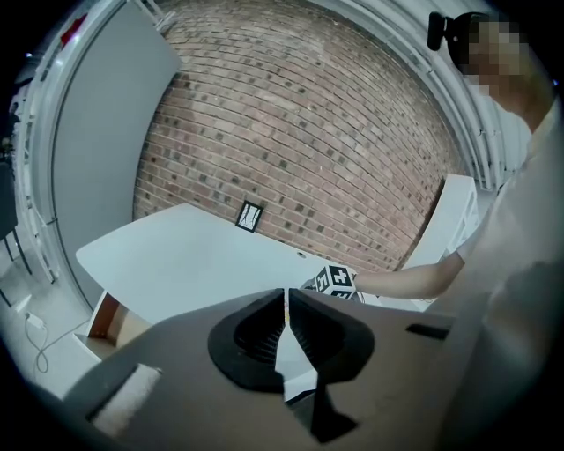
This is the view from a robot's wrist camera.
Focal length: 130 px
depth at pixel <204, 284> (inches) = 12.2
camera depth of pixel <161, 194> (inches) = 24.8
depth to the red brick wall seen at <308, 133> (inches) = 24.5
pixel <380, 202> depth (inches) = 31.2
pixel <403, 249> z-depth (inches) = 38.1
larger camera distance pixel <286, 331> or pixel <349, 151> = pixel <349, 151>
